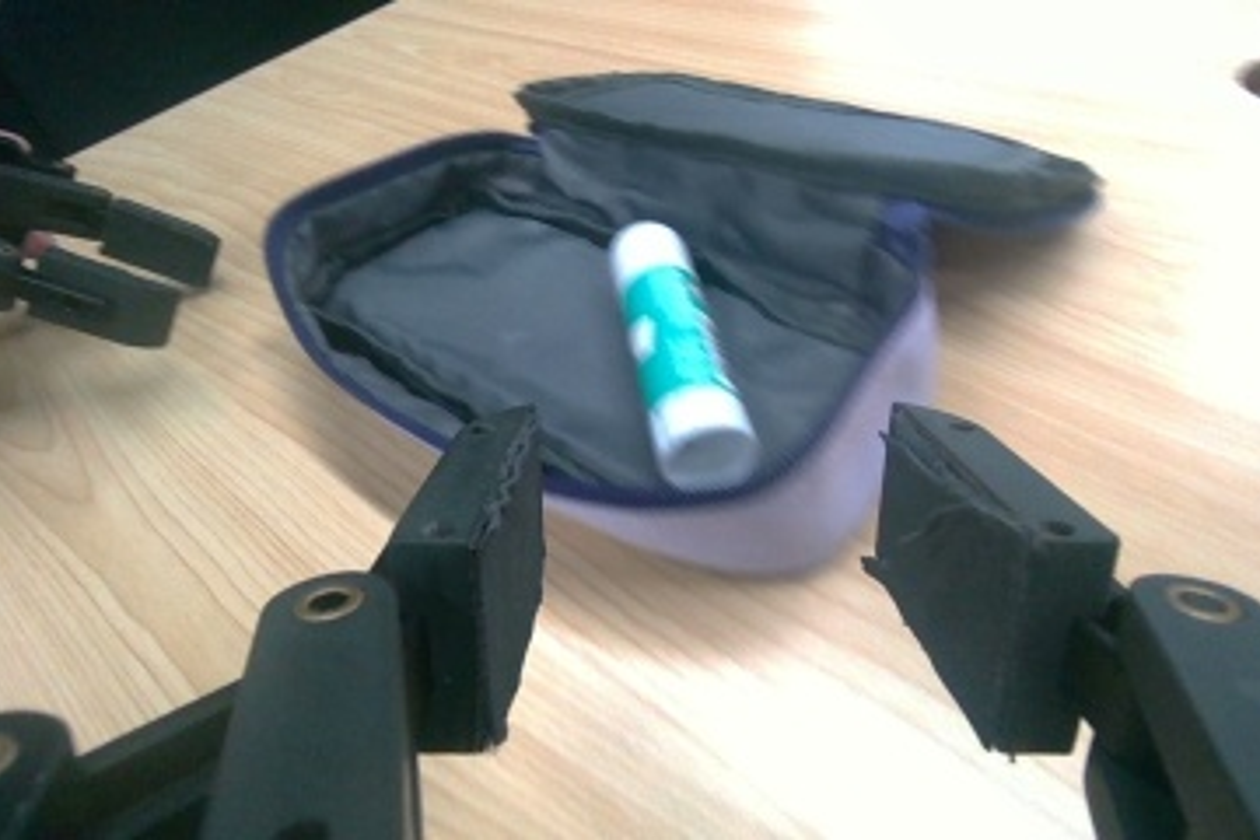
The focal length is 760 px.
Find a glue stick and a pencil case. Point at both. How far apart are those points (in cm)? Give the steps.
Glue stick: at (705, 442), depth ≈ 18.7 cm
Pencil case: at (435, 260), depth ≈ 29.0 cm
Difference across the image ≈ 11.6 cm
Depth difference = 29.0 − 18.7 = 10.3 cm
Total distance = √(difference across the image² + depth difference²) = √(11.6² + 10.3²) = 15.5 cm
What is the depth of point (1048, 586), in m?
0.07
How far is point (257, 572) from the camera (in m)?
0.22
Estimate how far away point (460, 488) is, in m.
0.08
